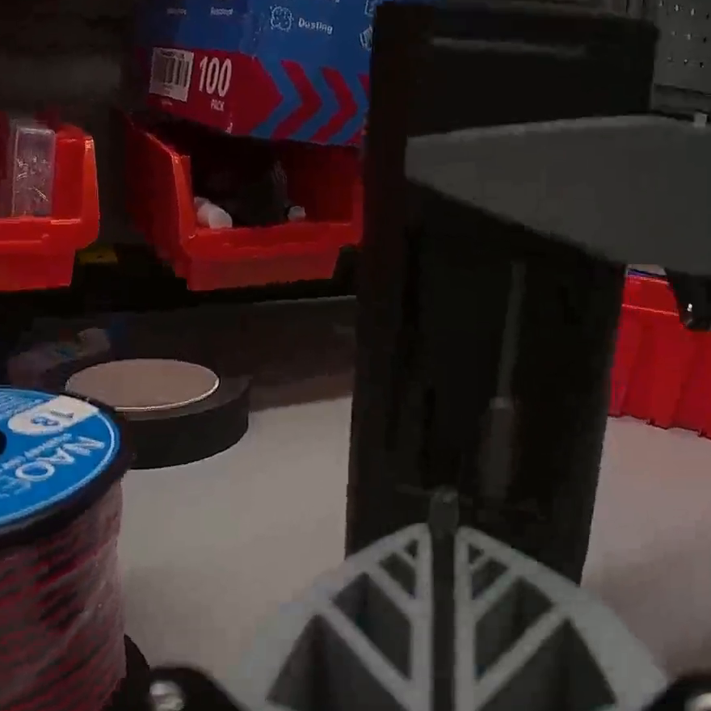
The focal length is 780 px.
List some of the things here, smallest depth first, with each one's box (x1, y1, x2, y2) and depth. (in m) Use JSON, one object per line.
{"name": "black tape roll", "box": [58, 359, 250, 470], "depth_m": 0.381}
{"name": "red plastic bin", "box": [124, 119, 362, 291], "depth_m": 0.444}

